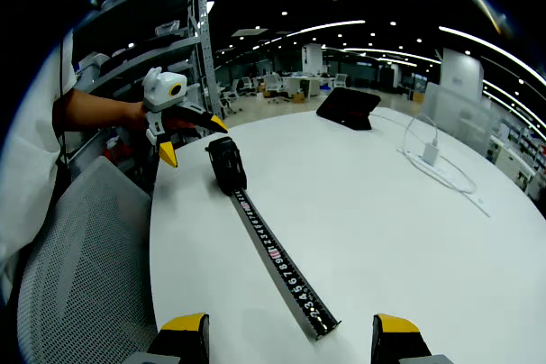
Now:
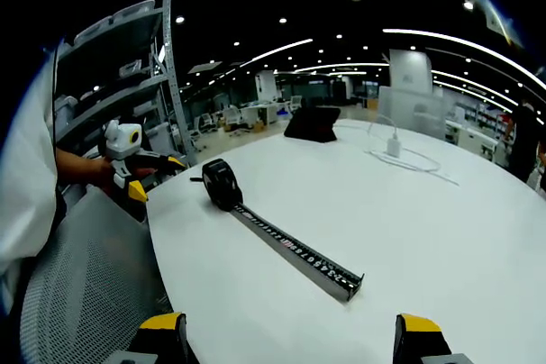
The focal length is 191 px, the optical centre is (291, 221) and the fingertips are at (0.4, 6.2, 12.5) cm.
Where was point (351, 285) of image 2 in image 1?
[325, 326]
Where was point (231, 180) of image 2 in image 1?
[235, 163]
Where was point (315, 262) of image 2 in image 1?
[296, 286]
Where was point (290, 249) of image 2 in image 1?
[274, 262]
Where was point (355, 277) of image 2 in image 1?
[332, 318]
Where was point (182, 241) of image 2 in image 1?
[176, 222]
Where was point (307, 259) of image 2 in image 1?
[288, 280]
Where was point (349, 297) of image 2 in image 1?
[318, 338]
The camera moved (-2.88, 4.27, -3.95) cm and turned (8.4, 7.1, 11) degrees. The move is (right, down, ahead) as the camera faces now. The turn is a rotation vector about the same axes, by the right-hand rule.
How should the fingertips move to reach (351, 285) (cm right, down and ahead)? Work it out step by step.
Match in image 1: (325, 326)
Lens distortion: too large to triangulate
Depth by eye ~ 17.4 cm
Right of the camera ~ 6.0 cm
Down from the camera ~ 6.3 cm
From the fingertips = (right, down, depth) - fingertips = (6.0, 6.3, 17.4) - (0.4, 6.2, 12.5) = (5.6, 0.1, 4.9) cm
Would the fingertips close on that exact spot? no
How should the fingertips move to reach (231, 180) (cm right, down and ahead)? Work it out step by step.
Match in image 1: (235, 163)
Lens distortion: small
Without the rotation = (235, 163) rotated by (-8.4, -7.1, -11) degrees = (203, 204)
Parallax in x = 203 - 231 = -28 px
Pixels from centre = 203 - 291 = -88 px
Depth = (focal length * move right - pixels from centre * move ahead) / parallax = (191 * (-2.88) - (-88) * (-3.95)) / (-28) = (-550.08 - 347.6) / (-28) = -897.68 / (-28) = 32.1 cm
Right of the camera ~ -10.6 cm
Down from the camera ~ -7.2 cm
From the fingertips = (right, down, depth) - fingertips = (-10.6, -7.2, 32.1) - (0.4, 6.2, 12.5) = (-11.0, -13.4, 19.6) cm
Would the fingertips close on that exact spot? no
